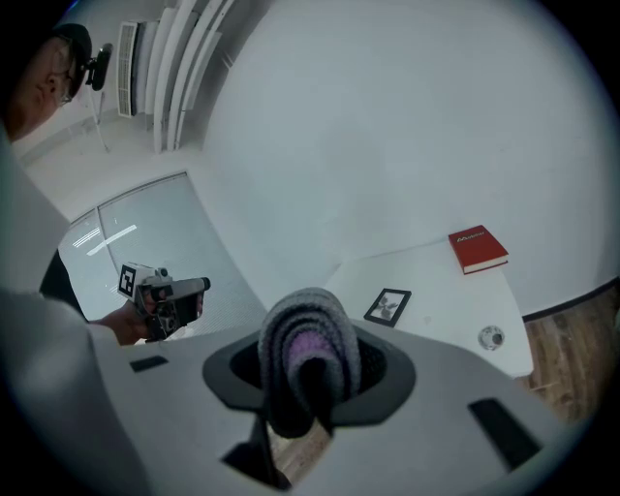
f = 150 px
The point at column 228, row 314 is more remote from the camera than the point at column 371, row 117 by 0.8 m.
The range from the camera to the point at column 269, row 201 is 1.1 m.
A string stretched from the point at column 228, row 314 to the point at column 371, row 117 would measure 1.9 m.
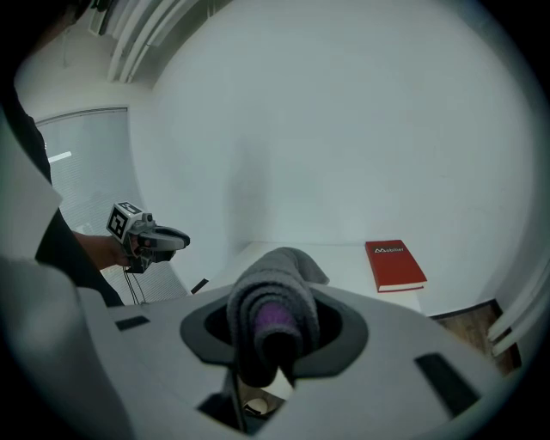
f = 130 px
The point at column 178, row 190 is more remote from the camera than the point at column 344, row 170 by 0.5 m.
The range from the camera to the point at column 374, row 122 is 0.3 m.
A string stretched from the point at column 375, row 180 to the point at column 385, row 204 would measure 0.1 m.
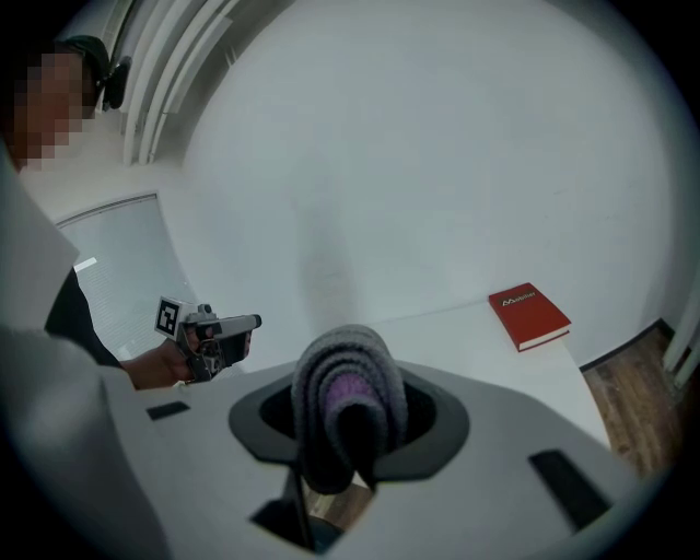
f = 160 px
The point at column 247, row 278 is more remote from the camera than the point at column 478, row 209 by 0.6 m.
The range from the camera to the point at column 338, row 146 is 0.5 m.
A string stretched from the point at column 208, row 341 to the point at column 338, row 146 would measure 0.7 m.
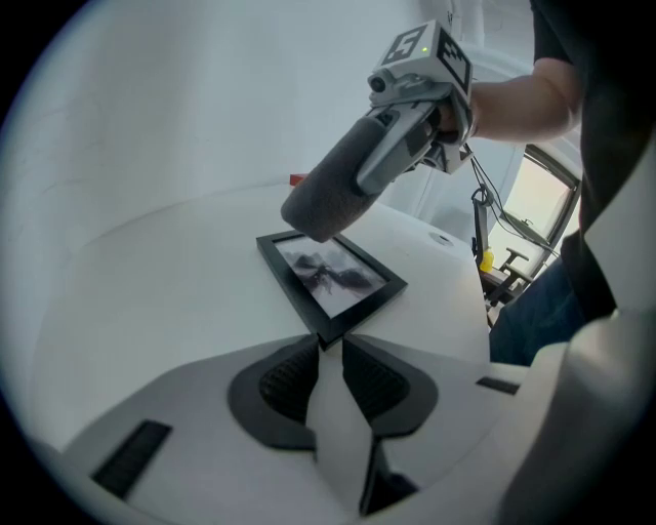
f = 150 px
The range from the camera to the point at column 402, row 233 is 0.3 m.
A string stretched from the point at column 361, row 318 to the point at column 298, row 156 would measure 0.6 m.
